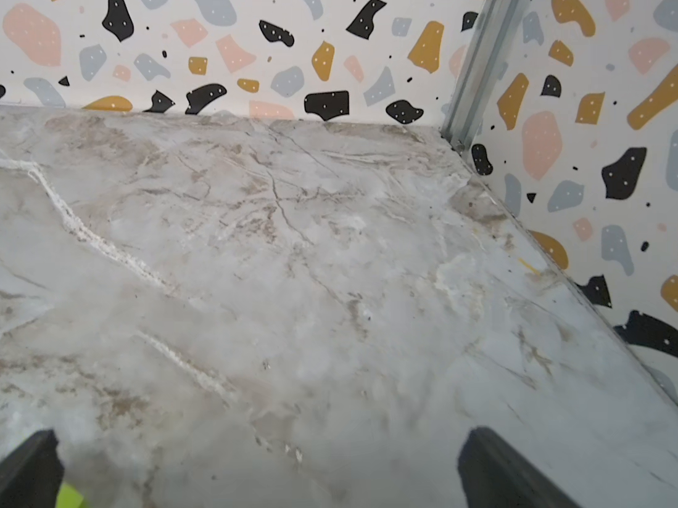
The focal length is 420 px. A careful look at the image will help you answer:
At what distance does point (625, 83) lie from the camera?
0.370 m

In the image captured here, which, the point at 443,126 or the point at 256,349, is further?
the point at 443,126

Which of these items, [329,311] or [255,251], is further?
[255,251]

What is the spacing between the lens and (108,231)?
0.273 meters

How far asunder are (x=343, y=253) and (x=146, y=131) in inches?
9.24

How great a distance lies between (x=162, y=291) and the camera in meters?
0.247

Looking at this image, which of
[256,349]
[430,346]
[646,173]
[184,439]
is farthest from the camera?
[646,173]

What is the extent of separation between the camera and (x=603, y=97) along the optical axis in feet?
1.274

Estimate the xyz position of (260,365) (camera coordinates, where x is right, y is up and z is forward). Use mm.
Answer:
(-45, -56, 228)

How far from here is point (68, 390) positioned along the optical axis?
0.627 ft

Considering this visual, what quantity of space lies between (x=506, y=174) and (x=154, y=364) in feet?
1.371

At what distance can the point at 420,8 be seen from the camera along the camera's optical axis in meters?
0.460

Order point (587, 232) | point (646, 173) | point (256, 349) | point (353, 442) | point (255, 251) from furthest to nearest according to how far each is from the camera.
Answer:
point (587, 232)
point (646, 173)
point (255, 251)
point (256, 349)
point (353, 442)

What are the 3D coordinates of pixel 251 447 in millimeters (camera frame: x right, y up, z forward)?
(-42, -83, 197)

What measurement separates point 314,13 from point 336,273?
0.964 feet

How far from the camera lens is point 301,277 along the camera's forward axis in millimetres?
284

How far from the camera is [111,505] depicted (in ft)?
0.537

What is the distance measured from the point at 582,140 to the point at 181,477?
405mm

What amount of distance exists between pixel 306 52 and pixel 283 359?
35.0 cm

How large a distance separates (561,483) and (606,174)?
10.10 inches

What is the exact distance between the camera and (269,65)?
0.456 metres

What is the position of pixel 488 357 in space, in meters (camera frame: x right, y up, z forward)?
(0.083, -0.055, 0.271)

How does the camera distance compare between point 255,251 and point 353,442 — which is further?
point 255,251
